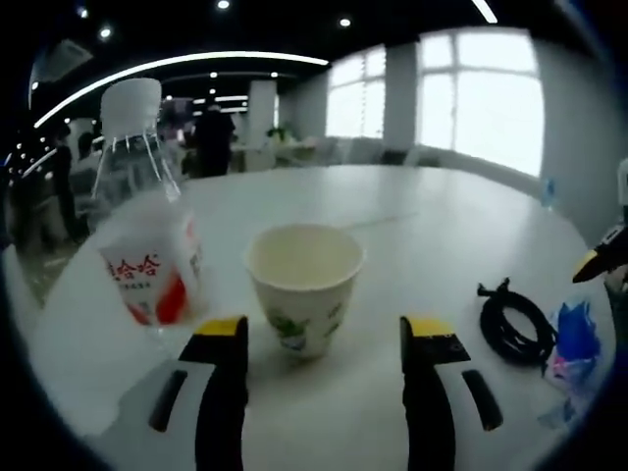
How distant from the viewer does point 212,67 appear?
3.100m

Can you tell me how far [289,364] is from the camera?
125mm

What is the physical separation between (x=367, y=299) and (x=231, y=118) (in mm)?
2519

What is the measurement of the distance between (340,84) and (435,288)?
173.83 inches

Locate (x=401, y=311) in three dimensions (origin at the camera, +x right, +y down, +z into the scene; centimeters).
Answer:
(7.4, 7.6, 17.4)

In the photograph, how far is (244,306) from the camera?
17.3 cm

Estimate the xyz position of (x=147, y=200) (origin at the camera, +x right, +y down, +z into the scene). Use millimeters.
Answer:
(-67, -11, 59)

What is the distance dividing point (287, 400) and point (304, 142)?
10.398 ft

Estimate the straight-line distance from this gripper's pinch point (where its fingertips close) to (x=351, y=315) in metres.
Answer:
0.061

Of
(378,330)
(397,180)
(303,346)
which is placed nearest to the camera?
(303,346)

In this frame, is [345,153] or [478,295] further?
[345,153]

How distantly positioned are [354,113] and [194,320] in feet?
13.085

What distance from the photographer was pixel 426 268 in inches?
9.36

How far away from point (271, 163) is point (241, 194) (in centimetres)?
255.0

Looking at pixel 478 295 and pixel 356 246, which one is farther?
pixel 478 295

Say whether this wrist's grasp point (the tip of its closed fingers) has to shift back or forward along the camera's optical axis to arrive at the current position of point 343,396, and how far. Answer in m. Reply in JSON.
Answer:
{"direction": "back", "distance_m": 0.022}

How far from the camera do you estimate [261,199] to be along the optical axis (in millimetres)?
464

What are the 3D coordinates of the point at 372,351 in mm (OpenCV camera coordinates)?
(38, 93, 136)

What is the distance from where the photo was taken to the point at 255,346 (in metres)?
0.136

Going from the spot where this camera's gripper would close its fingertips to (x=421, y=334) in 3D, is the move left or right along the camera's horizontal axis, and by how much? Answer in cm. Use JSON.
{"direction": "right", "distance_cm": 4.8}

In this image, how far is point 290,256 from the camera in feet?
0.429

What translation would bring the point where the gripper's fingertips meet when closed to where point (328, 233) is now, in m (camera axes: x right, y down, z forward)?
(0.007, -0.049, 0.019)

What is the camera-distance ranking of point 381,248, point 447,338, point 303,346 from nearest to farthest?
point 447,338
point 303,346
point 381,248

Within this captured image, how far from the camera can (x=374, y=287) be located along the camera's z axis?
206mm

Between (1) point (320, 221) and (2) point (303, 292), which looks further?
(1) point (320, 221)

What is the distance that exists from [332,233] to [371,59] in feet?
12.942

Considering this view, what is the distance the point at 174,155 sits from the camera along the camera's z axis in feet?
5.453
